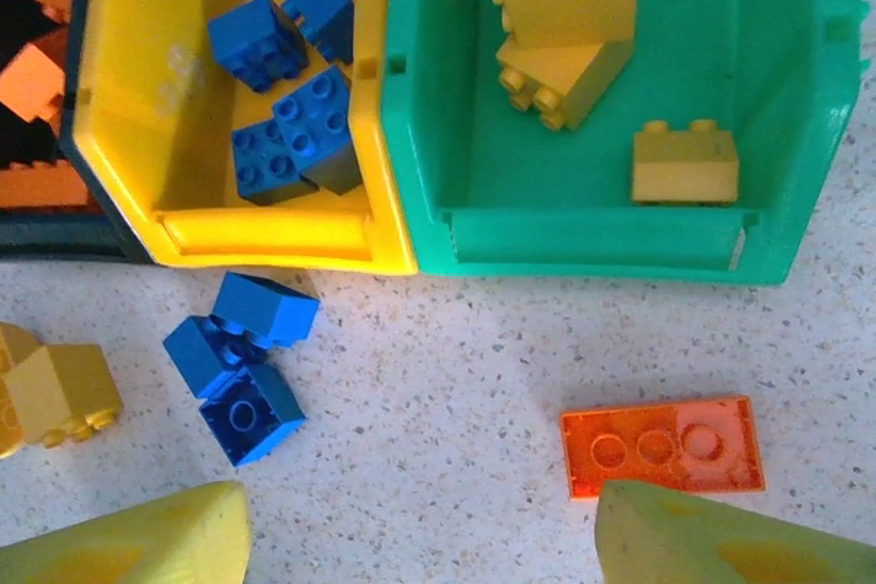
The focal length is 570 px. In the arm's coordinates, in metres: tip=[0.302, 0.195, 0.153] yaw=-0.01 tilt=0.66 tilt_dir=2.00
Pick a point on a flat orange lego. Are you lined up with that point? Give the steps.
Flat orange lego: pixel (660, 446)
Spot straight below the gripper: (533, 428)
Gap right in the picture ≈ 0.046 m
Gap up in the picture ≈ -0.005 m
Picture right, in the arm's axes = (cos(yaw), sin(yaw)) = (cos(-0.01), sin(-0.01)) = (1.000, -0.010)
Picture up, in the arm's axes = (-sin(yaw), cos(yaw)) = (0.010, 1.000)
Move = gap right × picture right + gap up × picture up = 0.046 × (1.000, -0.010) + (-0.005) × (0.010, 1.000) = (0.046, -0.005) m
New position = tip + move = (0.302, 0.195) + (0.046, -0.005) = (0.348, 0.190) m
Length of the move = √(0.046² + (-0.005)²) = 0.046 m
Lined up (within 0.02 m)? 0.046 ≥ 0.02, so no
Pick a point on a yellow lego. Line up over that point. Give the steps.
Yellow lego: pixel (41, 390)
Spot straight below the gripper: (533, 428)
Gap right in the picture ≈ -0.226 m
Gap up in the picture ≈ 0.016 m
Picture right, in the arm's axes = (cos(yaw), sin(yaw)) = (cos(-0.01), sin(-0.01)) = (1.000, -0.010)
Picture up, in the arm's axes = (-sin(yaw), cos(yaw)) = (0.010, 1.000)
Move = gap right × picture right + gap up × picture up = -0.226 × (1.000, -0.010) + 0.016 × (0.010, 1.000) = (-0.226, 0.018) m
New position = tip + move = (0.302, 0.195) + (-0.226, 0.018) = (0.076, 0.213) m
Length of the move = √((-0.226)² + 0.018²) = 0.227 m
Lined up before the move (within 0.02 m)? 0.227 ≥ 0.02, so no
